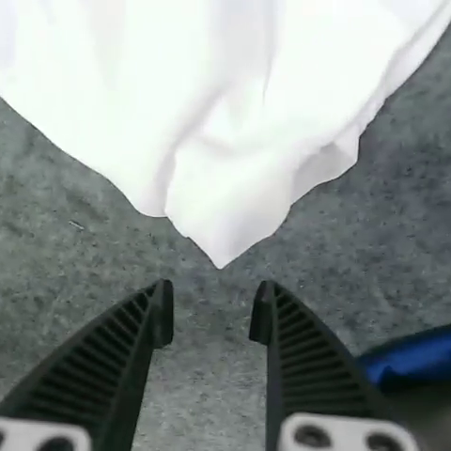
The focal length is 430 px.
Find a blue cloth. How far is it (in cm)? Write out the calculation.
Position in the image: (432, 353)
Edges: (426, 331), (436, 379)
Span in the image = √((436 - 426)² + (379 - 331)²) = 49 px
Physical span ≈ 2.3 cm
Depth = focal length × physical span / span in the image = 430 × 2.3 / 49 = 20.2 cm
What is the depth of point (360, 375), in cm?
9.0
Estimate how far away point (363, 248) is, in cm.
19.3
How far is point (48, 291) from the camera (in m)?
0.213
